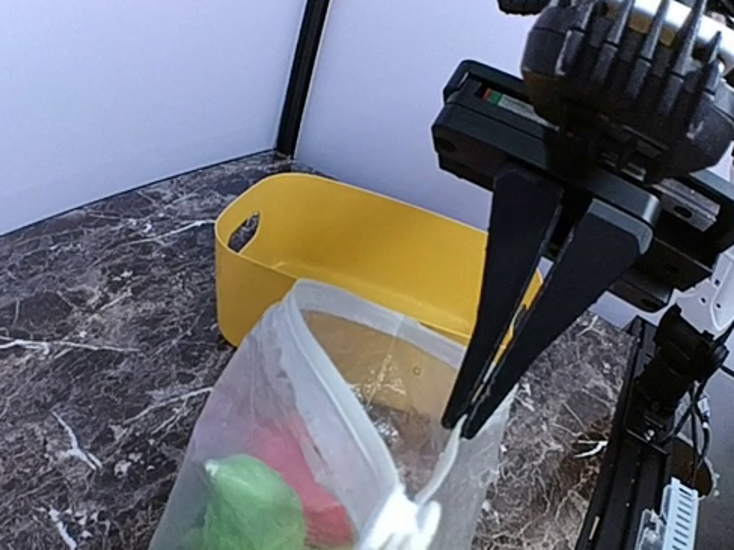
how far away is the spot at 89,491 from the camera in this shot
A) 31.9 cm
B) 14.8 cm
A)
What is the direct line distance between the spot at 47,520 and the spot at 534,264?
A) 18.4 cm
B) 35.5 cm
B)
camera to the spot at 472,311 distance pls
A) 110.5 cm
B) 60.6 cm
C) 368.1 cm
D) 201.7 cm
B)
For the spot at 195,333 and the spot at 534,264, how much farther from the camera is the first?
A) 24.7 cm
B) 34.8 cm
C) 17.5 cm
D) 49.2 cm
B)
